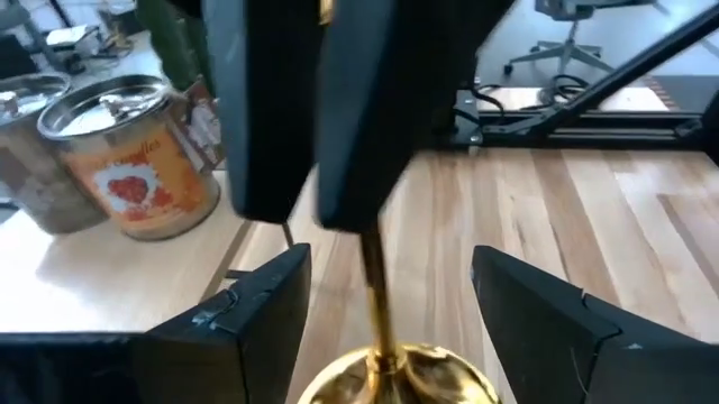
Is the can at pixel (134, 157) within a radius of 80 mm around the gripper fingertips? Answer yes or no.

no

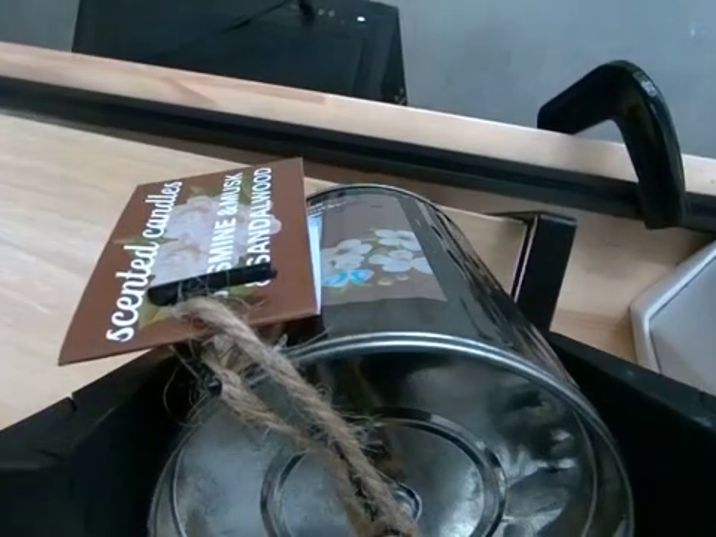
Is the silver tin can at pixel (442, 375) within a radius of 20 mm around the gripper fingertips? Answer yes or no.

no

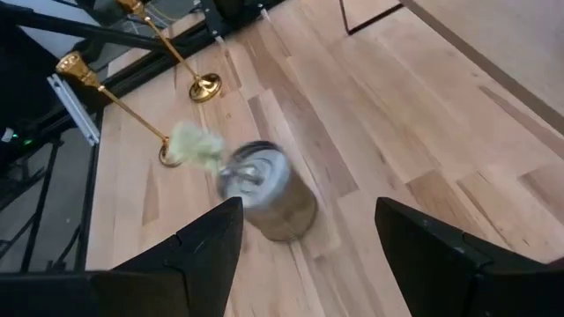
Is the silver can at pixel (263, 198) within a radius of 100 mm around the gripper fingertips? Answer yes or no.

no

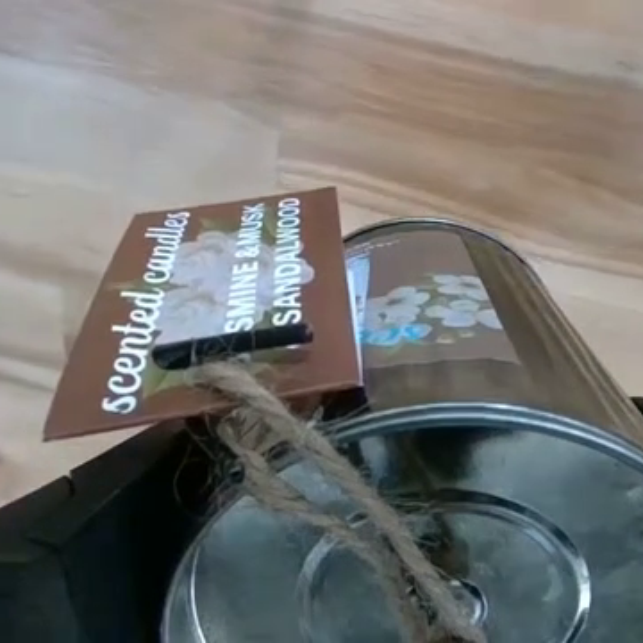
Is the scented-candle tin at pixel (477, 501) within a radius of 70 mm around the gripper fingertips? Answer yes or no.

yes

